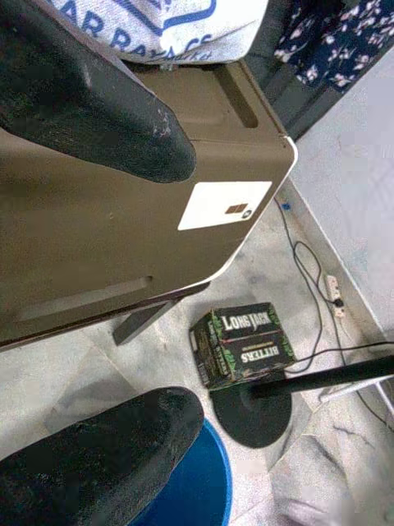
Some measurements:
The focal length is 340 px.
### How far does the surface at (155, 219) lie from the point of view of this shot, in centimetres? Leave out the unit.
27.6

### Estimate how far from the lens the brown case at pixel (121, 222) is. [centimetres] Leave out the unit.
25.8

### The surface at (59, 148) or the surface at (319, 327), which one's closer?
surface at (59, 148)

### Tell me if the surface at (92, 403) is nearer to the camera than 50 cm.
no

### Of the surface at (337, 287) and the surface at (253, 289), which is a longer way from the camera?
surface at (337, 287)

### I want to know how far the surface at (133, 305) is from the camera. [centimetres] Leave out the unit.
40.3

